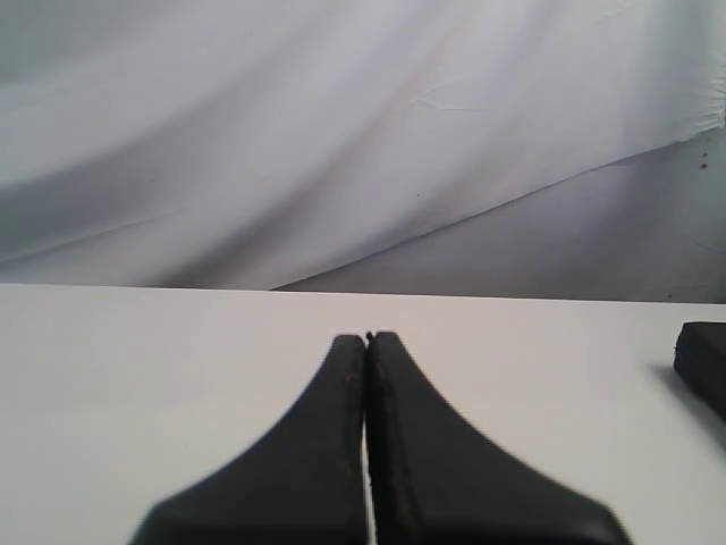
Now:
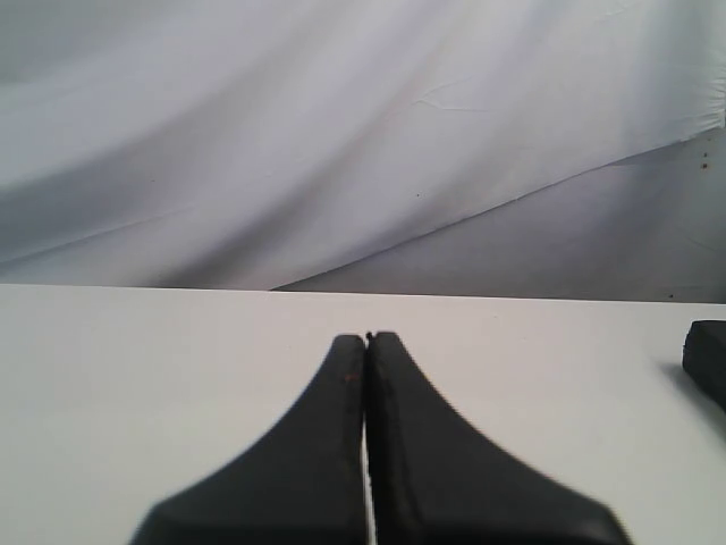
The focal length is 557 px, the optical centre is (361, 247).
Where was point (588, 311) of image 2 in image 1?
[586, 312]
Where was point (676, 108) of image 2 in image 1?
[676, 108]
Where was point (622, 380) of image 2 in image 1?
[618, 381]
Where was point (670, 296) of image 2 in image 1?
[670, 296]
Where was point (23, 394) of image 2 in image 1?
[26, 394]
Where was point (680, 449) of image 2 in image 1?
[675, 449]
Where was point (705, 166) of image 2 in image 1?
[704, 166]
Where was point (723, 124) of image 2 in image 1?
[722, 124]
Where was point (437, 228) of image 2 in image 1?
[437, 228]
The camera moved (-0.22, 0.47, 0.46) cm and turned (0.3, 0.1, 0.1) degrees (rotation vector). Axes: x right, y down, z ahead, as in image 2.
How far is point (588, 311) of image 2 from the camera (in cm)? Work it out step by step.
Same point in image 1: (586, 312)
Lens distortion: small
With the camera's turn undone = (586, 312) rotated by (-0.3, -0.1, -0.1) degrees = (585, 315)
Disparity in y = 315 − 311 = 4 px, too small to triangulate
Estimated depth ≈ 70.5 cm
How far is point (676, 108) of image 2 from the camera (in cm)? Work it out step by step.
Same point in image 1: (676, 108)
Lens distortion: small
With the camera's turn undone = (676, 108) rotated by (-0.3, -0.1, -0.1) degrees = (674, 111)
Disparity in y = 111 − 108 = 3 px, too small to triangulate
Estimated depth ≈ 92.1 cm
